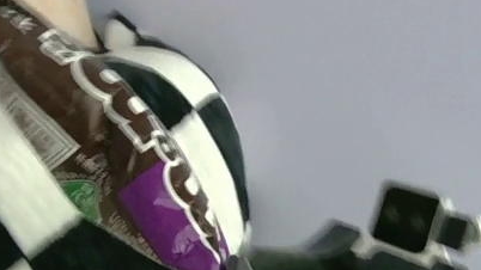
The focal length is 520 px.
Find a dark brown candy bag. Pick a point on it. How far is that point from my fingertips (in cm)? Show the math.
Where the fingertips would meet: at (217, 264), depth ≈ 14.9 cm
Dark brown candy bag: at (113, 155), depth ≈ 12.4 cm
Ahead = object depth - fingertip depth = 12.4 - 14.9 = -2.5 cm
Right of the fingertips ≈ -2.5 cm
Down from the fingertips ≈ -2.9 cm
Distance = √(ahead² + right² + down²) = √((-2.5)² + (-2.5)² + (-2.9)²) = 4.6 cm
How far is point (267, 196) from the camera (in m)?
0.83
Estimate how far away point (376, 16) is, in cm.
74.2
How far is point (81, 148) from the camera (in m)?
0.12
